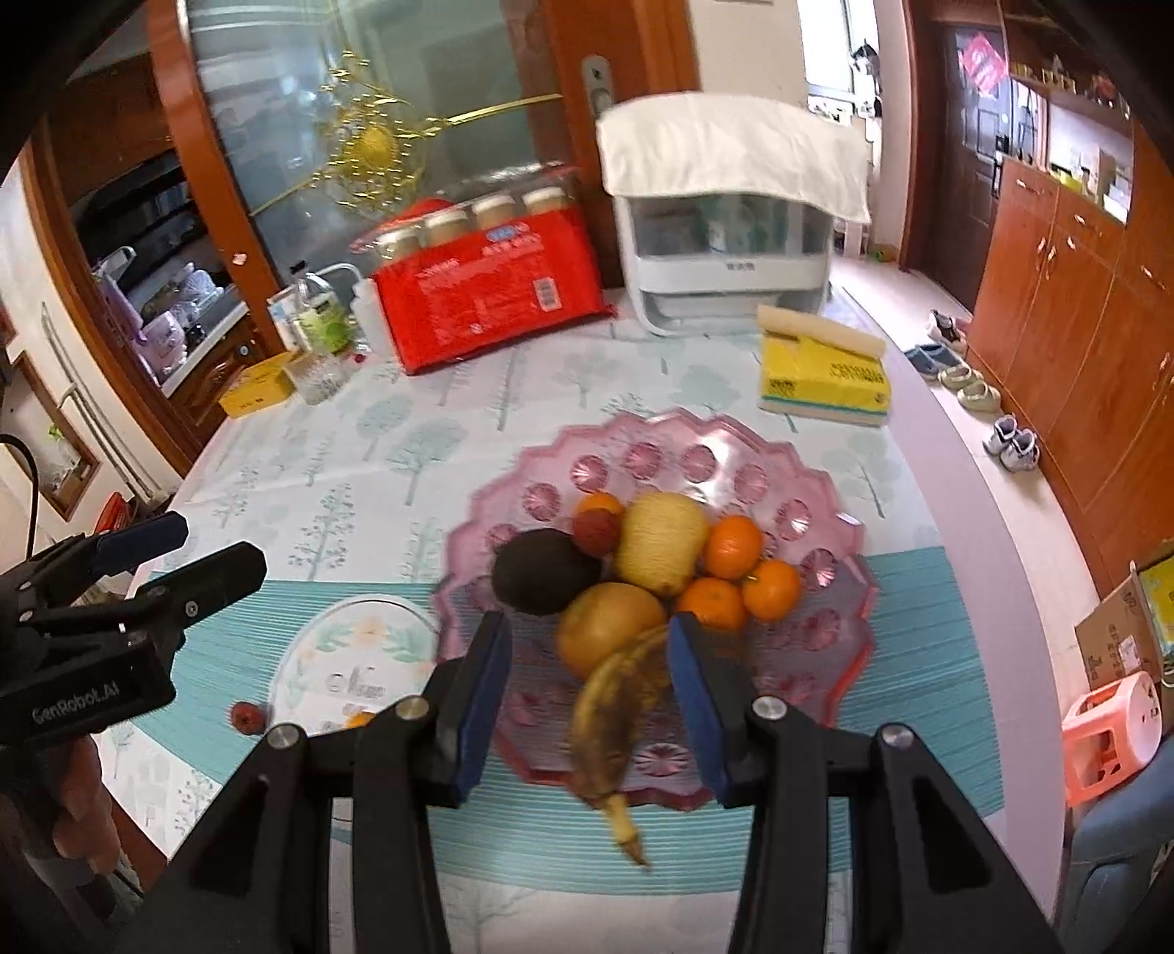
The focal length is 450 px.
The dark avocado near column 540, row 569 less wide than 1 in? no
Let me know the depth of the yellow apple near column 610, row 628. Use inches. 9.4 in
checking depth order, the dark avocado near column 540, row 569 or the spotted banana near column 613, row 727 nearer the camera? the spotted banana
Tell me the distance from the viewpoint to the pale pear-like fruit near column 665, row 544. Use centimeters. 27.5 cm
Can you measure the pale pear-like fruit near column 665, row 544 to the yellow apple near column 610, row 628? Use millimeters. 67 mm
